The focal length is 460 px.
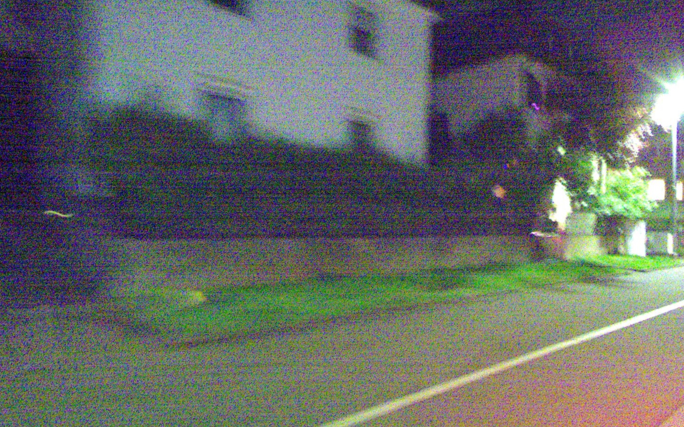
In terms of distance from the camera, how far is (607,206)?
1783 cm

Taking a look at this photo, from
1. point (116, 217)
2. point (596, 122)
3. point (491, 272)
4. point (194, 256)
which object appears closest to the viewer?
point (116, 217)

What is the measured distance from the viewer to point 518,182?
514 inches

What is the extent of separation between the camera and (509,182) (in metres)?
12.8

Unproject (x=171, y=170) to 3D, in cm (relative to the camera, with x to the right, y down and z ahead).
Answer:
(-261, -64, 706)

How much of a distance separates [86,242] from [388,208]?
6146mm

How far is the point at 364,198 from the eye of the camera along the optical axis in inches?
391

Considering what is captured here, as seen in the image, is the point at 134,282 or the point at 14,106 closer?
the point at 134,282

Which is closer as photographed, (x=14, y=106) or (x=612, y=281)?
(x=612, y=281)

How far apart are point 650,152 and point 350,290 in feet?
107

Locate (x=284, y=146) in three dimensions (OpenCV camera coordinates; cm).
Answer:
(-106, -118, 846)

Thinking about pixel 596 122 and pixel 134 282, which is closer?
pixel 134 282

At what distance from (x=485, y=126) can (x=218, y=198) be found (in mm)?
11018

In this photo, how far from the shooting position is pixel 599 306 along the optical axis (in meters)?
7.75

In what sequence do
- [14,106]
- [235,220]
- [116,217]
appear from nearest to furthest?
[116,217] < [235,220] < [14,106]

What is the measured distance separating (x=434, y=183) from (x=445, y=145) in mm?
8344

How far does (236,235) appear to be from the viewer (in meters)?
8.33

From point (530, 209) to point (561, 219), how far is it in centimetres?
264

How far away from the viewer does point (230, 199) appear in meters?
8.02

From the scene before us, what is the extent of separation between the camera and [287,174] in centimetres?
837

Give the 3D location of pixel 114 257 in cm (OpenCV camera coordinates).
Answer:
(-337, 63, 679)

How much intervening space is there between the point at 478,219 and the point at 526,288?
3739 millimetres

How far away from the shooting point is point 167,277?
7267 mm
